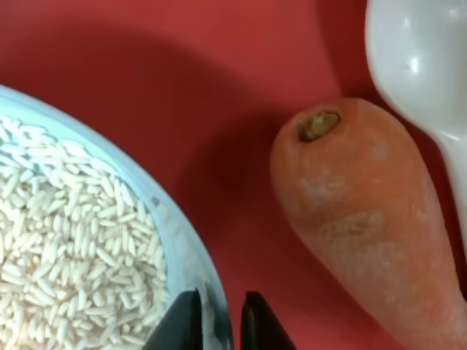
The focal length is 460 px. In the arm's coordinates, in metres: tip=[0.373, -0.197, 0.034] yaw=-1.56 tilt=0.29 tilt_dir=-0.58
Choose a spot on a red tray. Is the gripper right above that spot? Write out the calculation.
Red tray: pixel (178, 33)
Spot straight below the gripper: (220, 314)
Error right in the image ≈ -0.005 m
Error up in the image ≈ 0.058 m
Image right, in the arm's axes = (cos(yaw), sin(yaw)) = (cos(-1.56), sin(-1.56)) = (0.011, -1.000)
Image up, in the arm's axes = (-sin(yaw), cos(yaw)) = (1.000, 0.011)
Move = error right × image right + error up × image up = -0.005 × (0.011, -1.000) + 0.058 × (1.000, 0.011) = (0.058, 0.006) m
New position = tip + move = (0.373, -0.197) + (0.058, 0.006) = (0.431, -0.191) m
Distance to move = √(0.058² + 0.006²) = 0.058 m
Lined up (within 0.02 m)? 0.058 ≥ 0.02, so no
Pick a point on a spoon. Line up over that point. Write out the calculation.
Spoon: pixel (423, 51)
Spot straight below the gripper: (220, 314)
Error right in the image ≈ 0.058 m
Error up in the image ≈ 0.054 m
Image right, in the arm's axes = (cos(yaw), sin(yaw)) = (cos(-1.56), sin(-1.56)) = (0.011, -1.000)
Image up, in the arm's axes = (-sin(yaw), cos(yaw)) = (1.000, 0.011)
Move = error right × image right + error up × image up = 0.058 × (0.011, -1.000) + 0.054 × (1.000, 0.011) = (0.055, -0.057) m
New position = tip + move = (0.373, -0.197) + (0.055, -0.057) = (0.428, -0.254) m
Distance to move = √(0.055² + (-0.057)²) = 0.079 m
Lined up before the move (within 0.02 m)? 0.079 ≥ 0.02, so no
